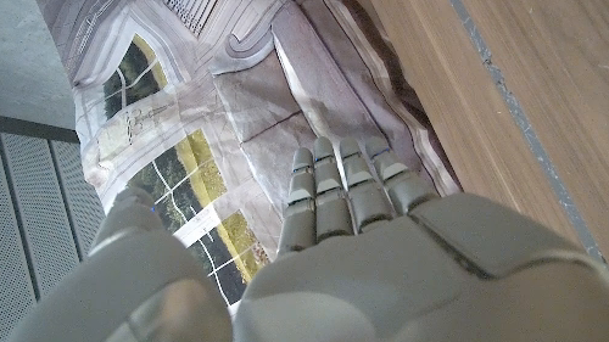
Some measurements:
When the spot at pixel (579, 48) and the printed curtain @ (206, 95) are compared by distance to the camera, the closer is the spot at pixel (579, 48).
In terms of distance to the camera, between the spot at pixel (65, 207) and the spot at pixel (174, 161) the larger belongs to the spot at pixel (65, 207).
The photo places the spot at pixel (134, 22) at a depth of 0.694 m.
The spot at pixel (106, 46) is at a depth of 0.736 m.
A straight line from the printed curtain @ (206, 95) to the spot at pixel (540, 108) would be 0.593 m long.
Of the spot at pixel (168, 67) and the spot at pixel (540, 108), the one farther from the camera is the spot at pixel (168, 67).
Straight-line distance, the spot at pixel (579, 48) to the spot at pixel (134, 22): 0.839 m.
